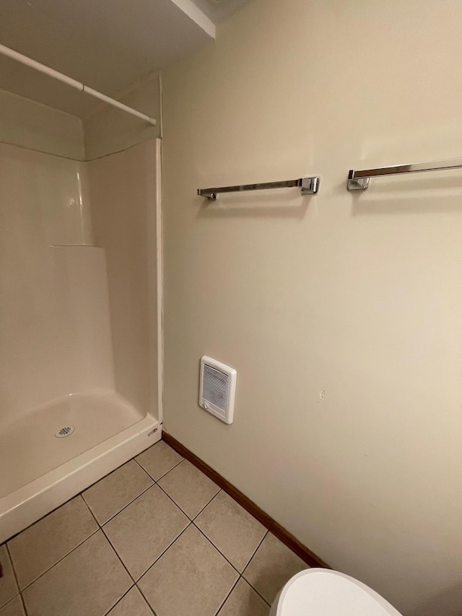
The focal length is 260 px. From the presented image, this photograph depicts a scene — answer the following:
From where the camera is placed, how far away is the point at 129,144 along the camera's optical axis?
1.34m

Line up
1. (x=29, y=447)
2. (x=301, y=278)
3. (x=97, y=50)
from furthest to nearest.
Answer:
1. (x=29, y=447)
2. (x=97, y=50)
3. (x=301, y=278)

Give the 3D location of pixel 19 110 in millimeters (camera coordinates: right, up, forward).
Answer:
(-1114, 1036, 1345)

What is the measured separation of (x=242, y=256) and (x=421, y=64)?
0.67 meters

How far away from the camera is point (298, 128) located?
786mm

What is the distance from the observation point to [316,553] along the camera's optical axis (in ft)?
3.32

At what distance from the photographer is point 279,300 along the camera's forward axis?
3.01 feet

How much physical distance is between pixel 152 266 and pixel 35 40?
0.96 m

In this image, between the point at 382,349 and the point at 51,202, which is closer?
the point at 382,349

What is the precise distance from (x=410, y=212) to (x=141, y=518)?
1.56 metres

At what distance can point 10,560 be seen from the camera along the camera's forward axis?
3.23 feet

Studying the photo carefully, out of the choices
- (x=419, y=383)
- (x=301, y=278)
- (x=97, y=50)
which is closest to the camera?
(x=419, y=383)

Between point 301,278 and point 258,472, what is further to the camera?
point 258,472

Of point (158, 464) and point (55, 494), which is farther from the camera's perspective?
point (158, 464)

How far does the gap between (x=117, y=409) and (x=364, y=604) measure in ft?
4.98

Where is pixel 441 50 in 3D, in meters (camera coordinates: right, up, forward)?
(0.46, 0.56, 0.56)

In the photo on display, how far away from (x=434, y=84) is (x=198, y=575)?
66.6 inches

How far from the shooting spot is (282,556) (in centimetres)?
106

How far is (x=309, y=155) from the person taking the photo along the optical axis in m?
0.78

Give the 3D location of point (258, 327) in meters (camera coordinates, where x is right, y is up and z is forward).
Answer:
(0.11, -0.08, 1.00)

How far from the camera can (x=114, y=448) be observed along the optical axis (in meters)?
1.35

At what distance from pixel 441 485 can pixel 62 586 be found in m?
1.32

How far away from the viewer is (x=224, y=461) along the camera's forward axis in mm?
1279
